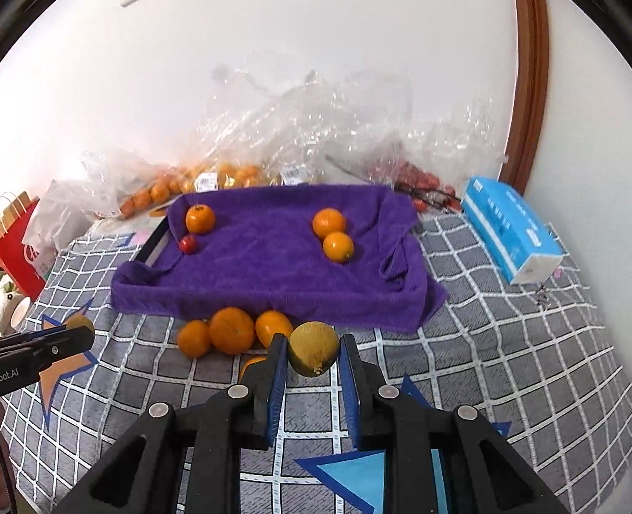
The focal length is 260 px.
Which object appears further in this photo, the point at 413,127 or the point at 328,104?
the point at 413,127

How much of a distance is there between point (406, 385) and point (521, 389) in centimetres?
11.6

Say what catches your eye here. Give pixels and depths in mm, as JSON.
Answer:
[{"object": "small red fruit", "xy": [188, 244], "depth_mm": 309}, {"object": "purple towel", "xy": [266, 280], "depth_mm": 280}, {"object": "checked cloth", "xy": [500, 348], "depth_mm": 194}]

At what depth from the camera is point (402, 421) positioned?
5.9 centimetres

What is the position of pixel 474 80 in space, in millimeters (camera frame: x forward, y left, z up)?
(370, -319, 367)

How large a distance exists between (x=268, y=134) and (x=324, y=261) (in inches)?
10.34

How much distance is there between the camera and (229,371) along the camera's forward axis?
20.4 centimetres

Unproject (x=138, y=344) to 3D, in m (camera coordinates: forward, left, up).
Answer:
(0.220, 0.190, -0.089)

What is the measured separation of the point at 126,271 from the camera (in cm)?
25.0

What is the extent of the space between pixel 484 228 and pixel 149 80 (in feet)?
2.172

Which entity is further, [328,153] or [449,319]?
[328,153]

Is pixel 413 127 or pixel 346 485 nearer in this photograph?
pixel 346 485

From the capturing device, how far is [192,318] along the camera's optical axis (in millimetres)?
241

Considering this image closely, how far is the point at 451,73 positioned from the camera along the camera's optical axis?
14.59 inches

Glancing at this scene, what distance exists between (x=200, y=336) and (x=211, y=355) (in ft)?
0.075

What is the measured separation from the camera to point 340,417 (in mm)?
172

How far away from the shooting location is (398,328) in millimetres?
222

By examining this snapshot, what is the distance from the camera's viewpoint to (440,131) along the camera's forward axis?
1.361 ft
